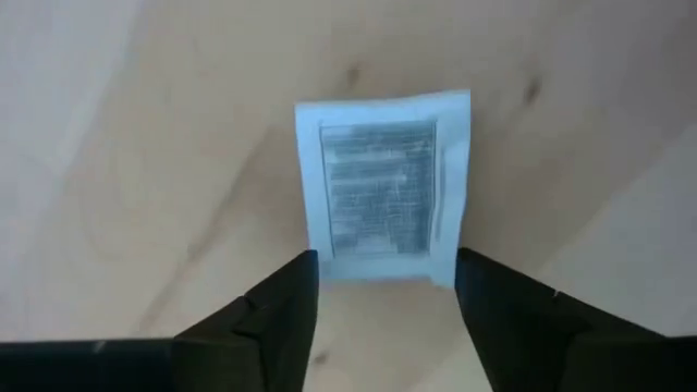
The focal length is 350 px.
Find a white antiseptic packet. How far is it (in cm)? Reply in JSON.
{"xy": [383, 148], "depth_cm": 9.5}
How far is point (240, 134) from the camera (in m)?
0.11
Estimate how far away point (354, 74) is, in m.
0.10
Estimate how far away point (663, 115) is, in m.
0.10
